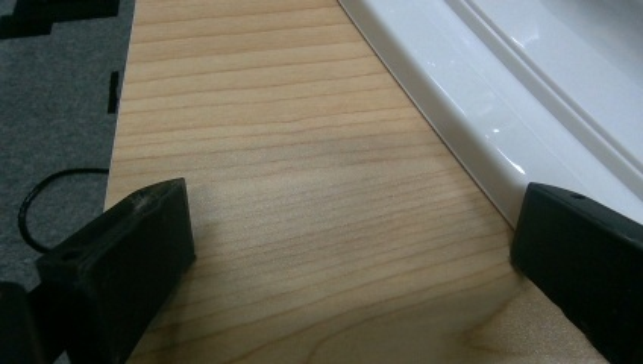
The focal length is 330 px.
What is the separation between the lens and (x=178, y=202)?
3.01 inches

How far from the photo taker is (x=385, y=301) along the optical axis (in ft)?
0.297

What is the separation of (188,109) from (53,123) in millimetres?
963

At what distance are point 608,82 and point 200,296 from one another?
159 millimetres

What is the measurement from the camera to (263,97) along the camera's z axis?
119 mm

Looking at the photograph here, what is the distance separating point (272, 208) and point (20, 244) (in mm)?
888

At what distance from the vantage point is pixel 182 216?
78mm

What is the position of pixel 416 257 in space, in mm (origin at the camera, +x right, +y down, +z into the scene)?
(28, 22, 96)

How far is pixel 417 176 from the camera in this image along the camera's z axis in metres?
0.107

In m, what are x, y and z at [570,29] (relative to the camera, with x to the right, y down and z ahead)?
(0.102, -0.062, 0.132)

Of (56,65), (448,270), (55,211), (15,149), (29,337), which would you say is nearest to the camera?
(29,337)

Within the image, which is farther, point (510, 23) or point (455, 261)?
point (510, 23)

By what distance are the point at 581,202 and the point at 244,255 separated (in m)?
0.083

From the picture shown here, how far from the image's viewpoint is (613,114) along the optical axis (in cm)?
11.4

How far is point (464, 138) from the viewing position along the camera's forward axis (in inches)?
4.17

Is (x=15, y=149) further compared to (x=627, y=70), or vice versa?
(x=15, y=149)

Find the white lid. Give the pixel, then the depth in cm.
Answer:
[486, 97], 11.0 cm

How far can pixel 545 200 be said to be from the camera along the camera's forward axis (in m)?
0.071
